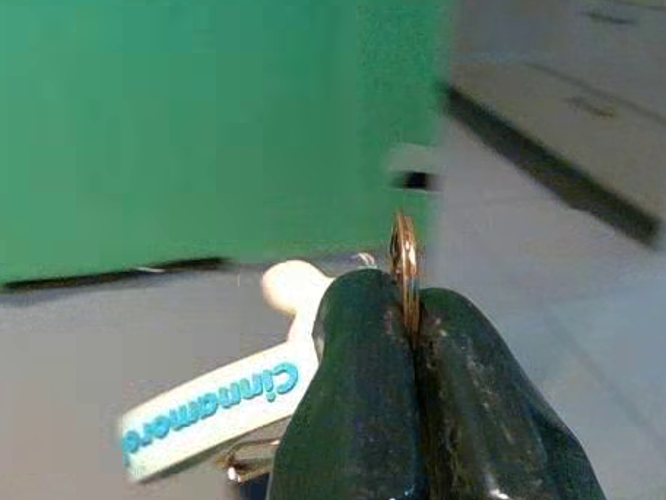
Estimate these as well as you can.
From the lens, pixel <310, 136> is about 479 mm away.
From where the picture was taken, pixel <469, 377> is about 66 mm away.
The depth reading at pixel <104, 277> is 516 mm.
